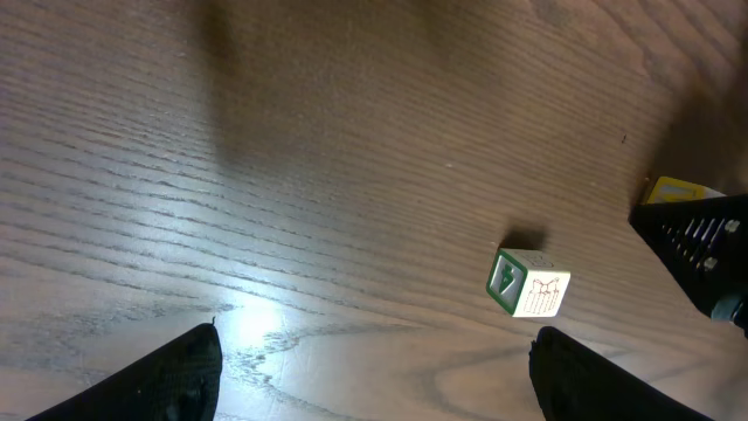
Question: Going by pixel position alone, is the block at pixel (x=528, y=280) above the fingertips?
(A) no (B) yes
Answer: B

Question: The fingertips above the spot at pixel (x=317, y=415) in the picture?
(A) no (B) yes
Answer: B

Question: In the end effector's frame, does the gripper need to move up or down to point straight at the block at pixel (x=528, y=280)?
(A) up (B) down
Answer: B

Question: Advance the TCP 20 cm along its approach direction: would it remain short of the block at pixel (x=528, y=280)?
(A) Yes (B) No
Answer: B

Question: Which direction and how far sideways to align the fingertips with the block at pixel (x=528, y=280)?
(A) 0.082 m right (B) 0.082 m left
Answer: A

